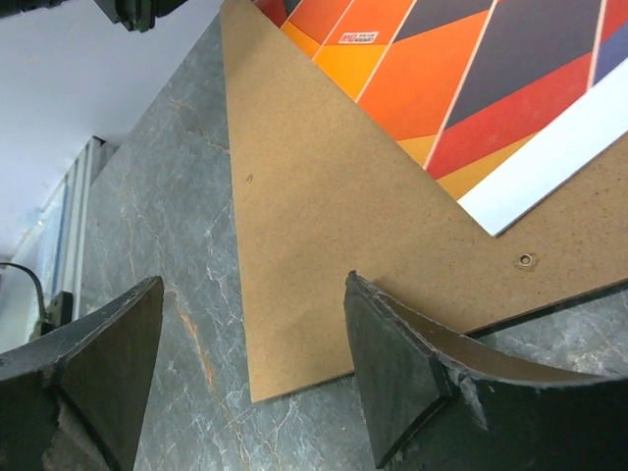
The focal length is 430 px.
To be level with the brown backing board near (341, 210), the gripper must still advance 1.4 inches.
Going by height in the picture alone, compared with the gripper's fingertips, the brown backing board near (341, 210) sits higher.
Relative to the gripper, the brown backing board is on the right.
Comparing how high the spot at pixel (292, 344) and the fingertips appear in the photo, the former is lower.
